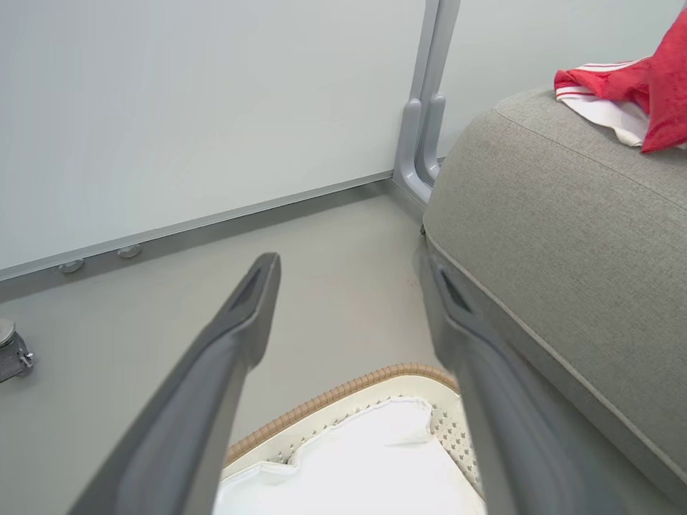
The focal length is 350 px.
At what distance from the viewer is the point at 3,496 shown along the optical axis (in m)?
0.37

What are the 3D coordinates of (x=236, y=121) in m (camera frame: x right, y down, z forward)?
(-0.164, -0.209, 0.527)

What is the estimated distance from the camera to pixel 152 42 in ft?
1.34

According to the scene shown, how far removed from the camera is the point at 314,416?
1.090ft

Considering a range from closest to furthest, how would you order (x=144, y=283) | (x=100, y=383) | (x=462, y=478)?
(x=462, y=478) → (x=100, y=383) → (x=144, y=283)

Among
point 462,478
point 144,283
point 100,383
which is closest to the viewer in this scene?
point 462,478

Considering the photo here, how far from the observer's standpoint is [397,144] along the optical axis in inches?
28.82

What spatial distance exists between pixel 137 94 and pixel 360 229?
0.45 metres

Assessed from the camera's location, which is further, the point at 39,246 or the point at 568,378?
the point at 39,246

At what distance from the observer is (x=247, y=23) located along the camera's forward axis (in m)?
0.45

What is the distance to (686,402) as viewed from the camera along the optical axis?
1.033 ft

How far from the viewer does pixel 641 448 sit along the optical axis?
0.37m

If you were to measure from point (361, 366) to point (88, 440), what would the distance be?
0.36 m

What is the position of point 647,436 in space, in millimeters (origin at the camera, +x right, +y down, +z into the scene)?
(318, 188, 359)

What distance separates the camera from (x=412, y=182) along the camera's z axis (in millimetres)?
750

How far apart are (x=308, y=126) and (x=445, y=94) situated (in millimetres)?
318

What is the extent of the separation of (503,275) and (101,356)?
0.57m

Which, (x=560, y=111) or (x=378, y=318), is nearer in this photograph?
(x=560, y=111)

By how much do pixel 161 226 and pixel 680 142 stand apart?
2.220 ft

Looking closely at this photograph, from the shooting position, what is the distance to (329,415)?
346mm

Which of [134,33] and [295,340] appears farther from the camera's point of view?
[295,340]

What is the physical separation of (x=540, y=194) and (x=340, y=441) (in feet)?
1.13

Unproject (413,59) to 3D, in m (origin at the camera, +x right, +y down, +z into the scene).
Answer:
(0.127, -0.360, 0.619)
